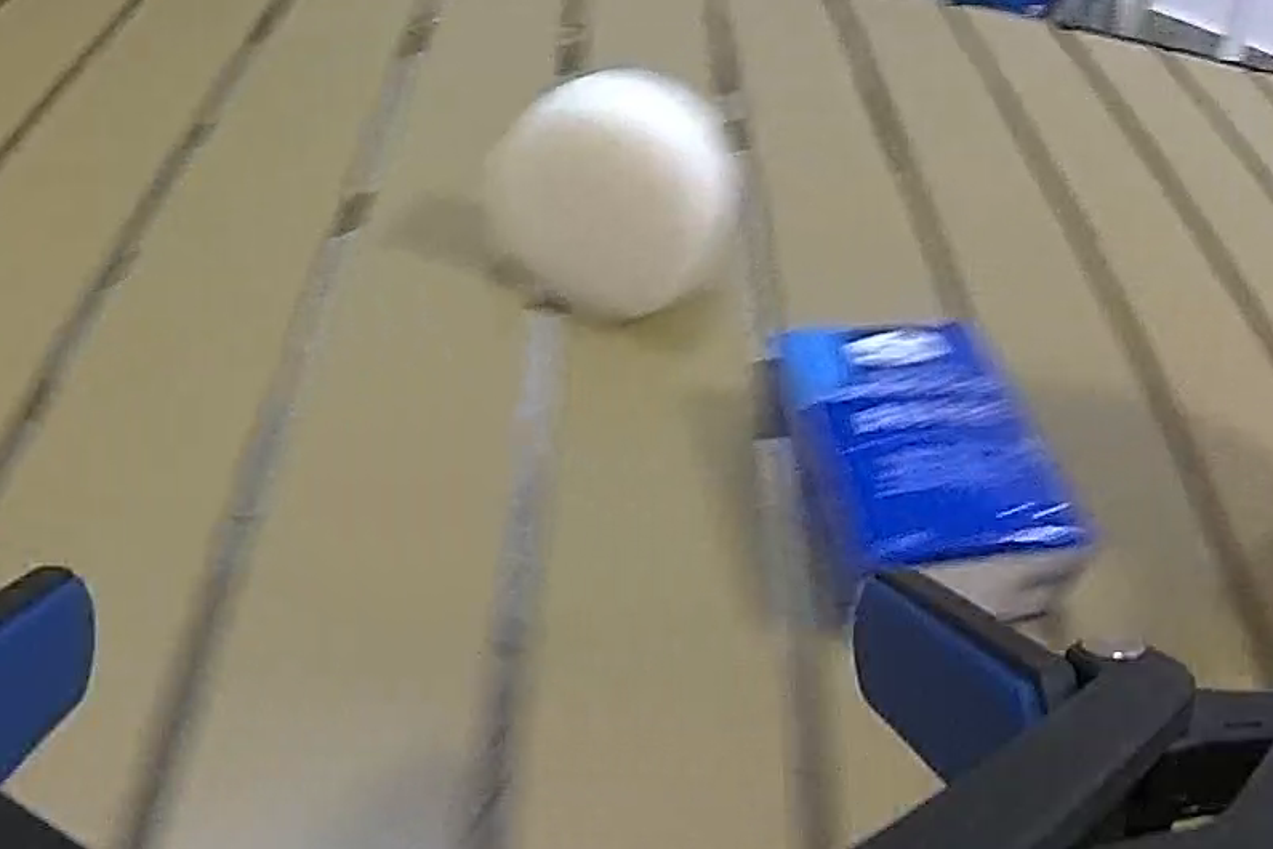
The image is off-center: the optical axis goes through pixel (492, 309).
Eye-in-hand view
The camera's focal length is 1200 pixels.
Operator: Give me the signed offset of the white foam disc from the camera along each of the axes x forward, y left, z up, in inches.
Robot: (12.2, -1.4, 0.7)
